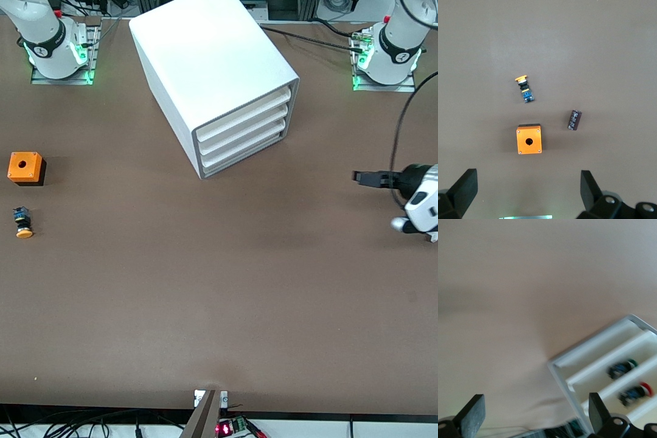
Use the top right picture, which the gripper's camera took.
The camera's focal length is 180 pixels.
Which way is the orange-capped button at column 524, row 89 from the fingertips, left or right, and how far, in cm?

left: 3.7 centimeters

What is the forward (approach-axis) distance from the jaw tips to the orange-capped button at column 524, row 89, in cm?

37.7 centimeters

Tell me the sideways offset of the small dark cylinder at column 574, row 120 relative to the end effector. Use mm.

right: 117 millimeters

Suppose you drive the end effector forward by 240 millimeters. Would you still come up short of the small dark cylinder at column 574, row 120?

yes

